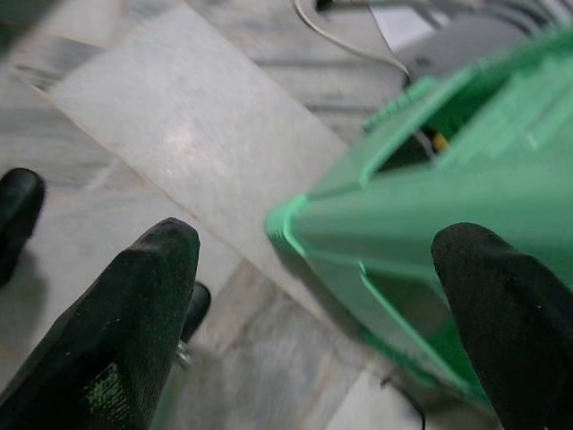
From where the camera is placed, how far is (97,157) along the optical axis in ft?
2.01

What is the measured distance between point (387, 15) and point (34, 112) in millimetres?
684

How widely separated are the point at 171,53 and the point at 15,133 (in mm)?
289

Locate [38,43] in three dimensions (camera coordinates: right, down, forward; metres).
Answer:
(-0.417, -0.281, 0.607)

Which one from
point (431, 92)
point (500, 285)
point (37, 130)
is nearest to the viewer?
point (500, 285)

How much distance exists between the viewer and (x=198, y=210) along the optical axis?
63.8 cm

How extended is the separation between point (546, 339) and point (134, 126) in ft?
2.19

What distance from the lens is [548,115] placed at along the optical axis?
0.901 ft

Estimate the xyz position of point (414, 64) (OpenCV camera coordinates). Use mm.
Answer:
(244, -285, 701)

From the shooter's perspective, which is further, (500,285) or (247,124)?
(247,124)

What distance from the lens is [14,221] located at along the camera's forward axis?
55.8 cm

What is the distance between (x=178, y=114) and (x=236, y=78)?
127 millimetres

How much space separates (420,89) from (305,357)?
1.607ft

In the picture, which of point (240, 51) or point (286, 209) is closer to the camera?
point (286, 209)

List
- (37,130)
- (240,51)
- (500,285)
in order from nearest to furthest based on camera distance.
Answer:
(500,285), (37,130), (240,51)

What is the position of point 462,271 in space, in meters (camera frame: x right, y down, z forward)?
(0.042, 0.015, 0.088)

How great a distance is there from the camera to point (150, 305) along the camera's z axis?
0.07 m

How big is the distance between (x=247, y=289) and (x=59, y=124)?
1.383 feet

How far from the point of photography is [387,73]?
2.417 feet

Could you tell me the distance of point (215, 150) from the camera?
0.65 meters

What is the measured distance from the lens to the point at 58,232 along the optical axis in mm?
592

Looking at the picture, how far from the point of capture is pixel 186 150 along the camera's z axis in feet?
2.11

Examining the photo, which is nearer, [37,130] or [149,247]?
[149,247]
